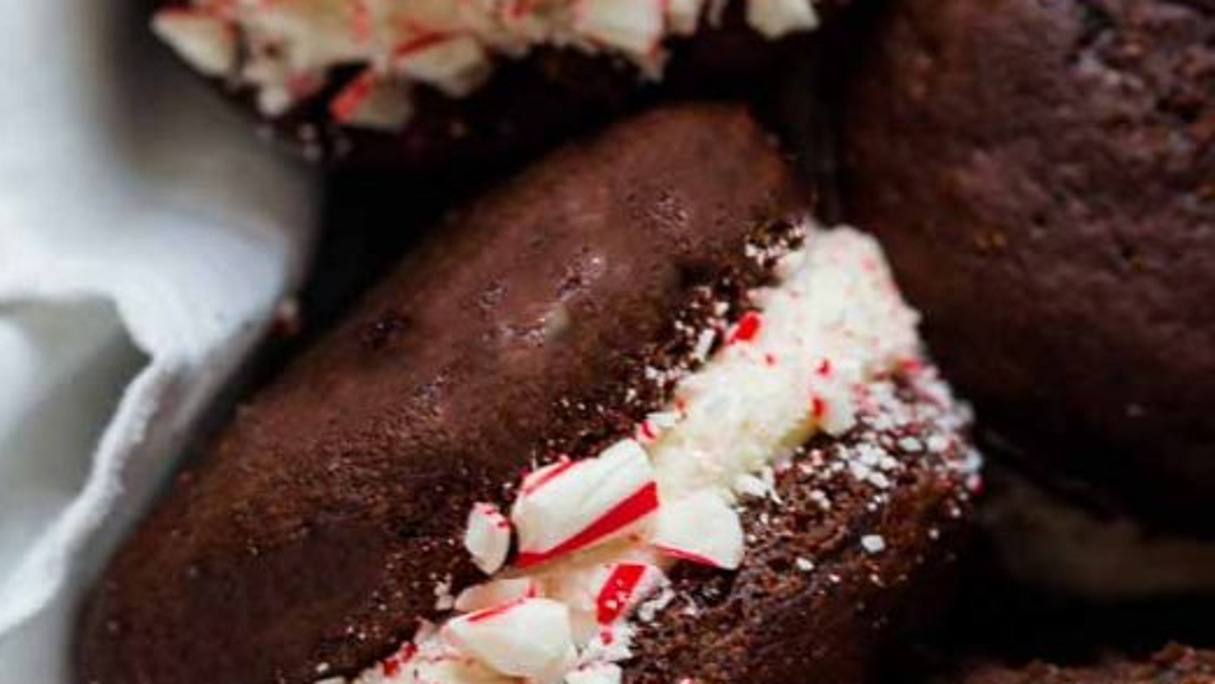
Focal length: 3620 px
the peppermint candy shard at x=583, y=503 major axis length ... 0.011 m.
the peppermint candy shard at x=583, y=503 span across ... 0.007 m.
